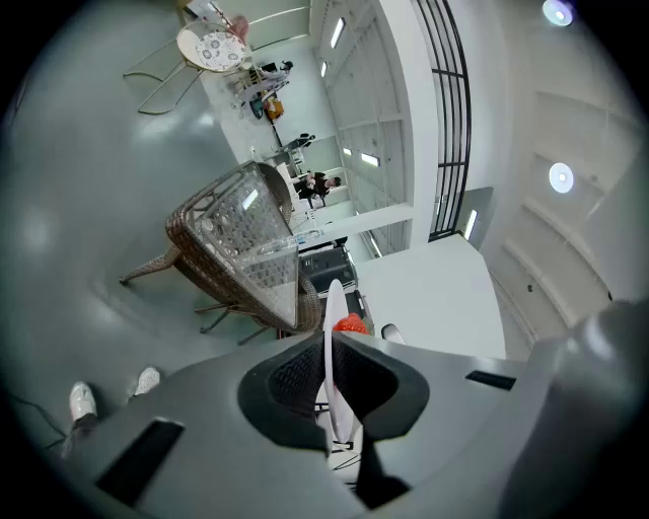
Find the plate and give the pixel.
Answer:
(334, 309)

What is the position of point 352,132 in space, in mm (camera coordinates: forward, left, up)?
(3932, -823, 3885)

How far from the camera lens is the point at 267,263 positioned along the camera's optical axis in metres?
0.580

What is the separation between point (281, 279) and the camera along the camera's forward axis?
660 millimetres

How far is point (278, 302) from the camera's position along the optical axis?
0.567 meters

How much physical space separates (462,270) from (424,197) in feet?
4.919

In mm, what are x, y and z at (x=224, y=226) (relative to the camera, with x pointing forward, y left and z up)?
(384, 286, 88)

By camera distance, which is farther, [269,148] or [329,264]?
[269,148]

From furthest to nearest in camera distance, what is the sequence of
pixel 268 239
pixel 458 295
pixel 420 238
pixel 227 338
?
pixel 420 238
pixel 458 295
pixel 227 338
pixel 268 239

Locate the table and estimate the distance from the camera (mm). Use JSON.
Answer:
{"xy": [238, 238], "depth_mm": 442}

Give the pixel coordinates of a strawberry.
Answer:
[352,325]

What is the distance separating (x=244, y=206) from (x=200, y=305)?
2.320 feet

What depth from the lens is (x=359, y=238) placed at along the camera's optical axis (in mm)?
5559

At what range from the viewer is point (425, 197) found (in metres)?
2.143

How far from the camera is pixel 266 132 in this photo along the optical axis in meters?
3.662

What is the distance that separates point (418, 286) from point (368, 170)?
355.6 centimetres

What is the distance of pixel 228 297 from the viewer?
17.12 inches

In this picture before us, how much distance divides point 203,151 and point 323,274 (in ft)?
6.663

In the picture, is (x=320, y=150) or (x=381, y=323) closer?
(x=381, y=323)

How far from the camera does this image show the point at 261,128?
10.909ft
